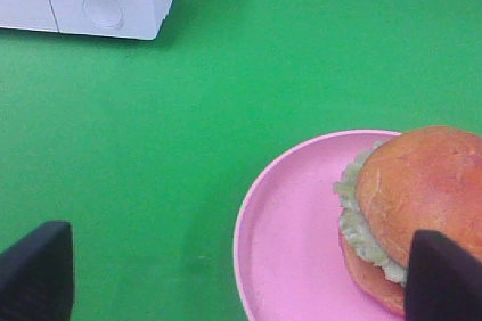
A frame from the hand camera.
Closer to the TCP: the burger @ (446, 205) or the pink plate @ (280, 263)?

The answer is the burger.

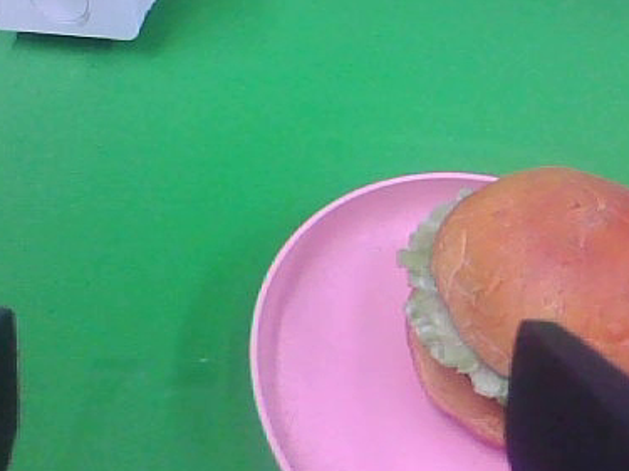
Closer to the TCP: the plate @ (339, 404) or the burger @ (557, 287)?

The answer is the burger.

